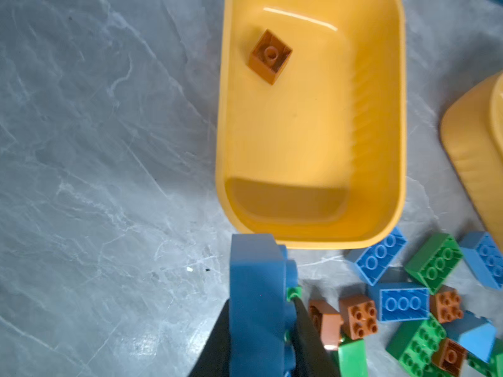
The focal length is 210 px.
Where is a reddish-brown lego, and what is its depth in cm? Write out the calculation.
Position in the image: (270, 55)
Edge pixels: (255, 46), (284, 67)
Size in the image = √((284 - 255)² + (67 - 46)²) = 36 px
Physical size ≈ 3.4 cm
Distance = focal length × physical size / size in the image = 210 × 3.4 / 36 = 19.8 cm
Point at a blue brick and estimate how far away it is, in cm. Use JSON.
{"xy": [483, 258], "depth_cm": 26.5}
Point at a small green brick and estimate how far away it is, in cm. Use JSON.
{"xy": [438, 257], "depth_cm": 24.7}
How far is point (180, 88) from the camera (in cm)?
20.9
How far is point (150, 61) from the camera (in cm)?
20.5
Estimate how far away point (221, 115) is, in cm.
15.0
